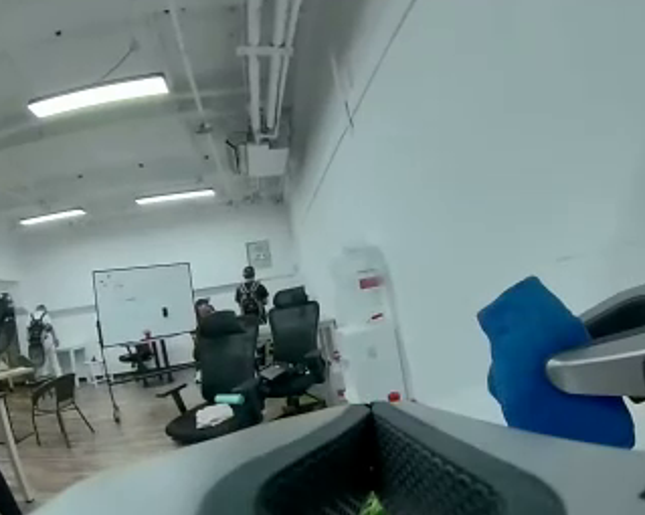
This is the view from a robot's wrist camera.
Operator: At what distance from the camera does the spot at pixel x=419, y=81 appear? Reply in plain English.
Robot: Maybe 109 cm.
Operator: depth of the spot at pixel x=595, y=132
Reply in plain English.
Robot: Close to 46 cm.
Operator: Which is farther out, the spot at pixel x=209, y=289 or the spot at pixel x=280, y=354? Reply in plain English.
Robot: The spot at pixel x=209, y=289, it's more distant.
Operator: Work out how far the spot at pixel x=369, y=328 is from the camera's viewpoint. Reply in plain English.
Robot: Approximately 162 cm.
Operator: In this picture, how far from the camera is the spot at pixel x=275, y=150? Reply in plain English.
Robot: Approximately 363 cm.
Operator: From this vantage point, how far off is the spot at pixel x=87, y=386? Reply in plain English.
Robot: It's about 420 cm away.
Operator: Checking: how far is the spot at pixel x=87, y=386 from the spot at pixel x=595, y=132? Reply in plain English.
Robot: ~624 cm
